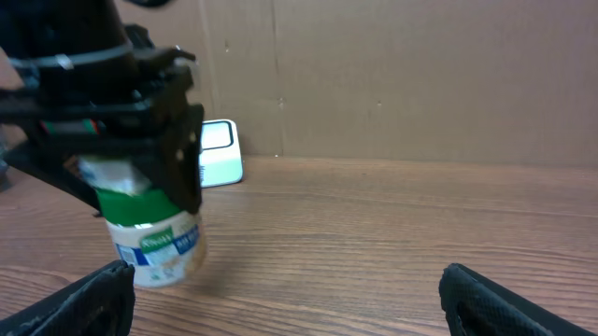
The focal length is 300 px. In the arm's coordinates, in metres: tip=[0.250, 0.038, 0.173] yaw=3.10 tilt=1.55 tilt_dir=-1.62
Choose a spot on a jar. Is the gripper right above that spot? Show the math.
Jar: pixel (156, 232)
Going straight down, the gripper lands: below the picture
Offset right in the picture ≈ -0.100 m
Offset up in the picture ≈ 0.100 m
Picture right, in the arm's axes = (cos(yaw), sin(yaw)) = (cos(3.10), sin(3.10)) = (-0.999, 0.042)
Picture up, in the arm's axes = (-sin(yaw), cos(yaw)) = (-0.042, -0.999)
Move = offset right × picture right + offset up × picture up = -0.100 × (-0.999, 0.042) + 0.100 × (-0.042, -0.999) = (0.096, -0.104) m
New position = tip + move = (0.250, 0.038) + (0.096, -0.104) = (0.346, -0.066) m
Length of the move = √(0.096² + (-0.104)²) = 0.142 m
Lined up (within 0.02 m)? 0.142 ≥ 0.02, so no
